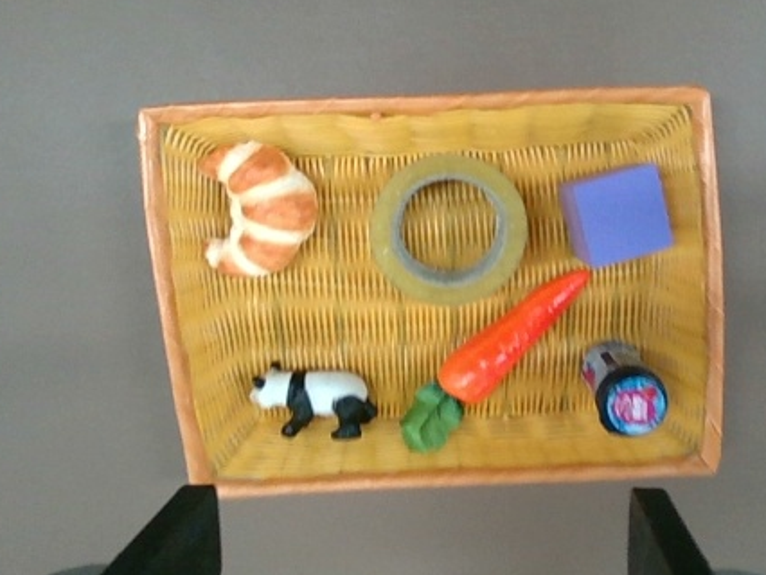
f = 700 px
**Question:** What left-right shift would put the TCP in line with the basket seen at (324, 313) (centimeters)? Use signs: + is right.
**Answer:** -10.4

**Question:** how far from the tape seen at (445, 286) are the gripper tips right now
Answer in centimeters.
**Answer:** 34.7

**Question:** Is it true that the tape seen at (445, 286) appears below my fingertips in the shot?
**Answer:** no

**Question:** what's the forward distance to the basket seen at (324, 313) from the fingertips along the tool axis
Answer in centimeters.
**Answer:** 39.1

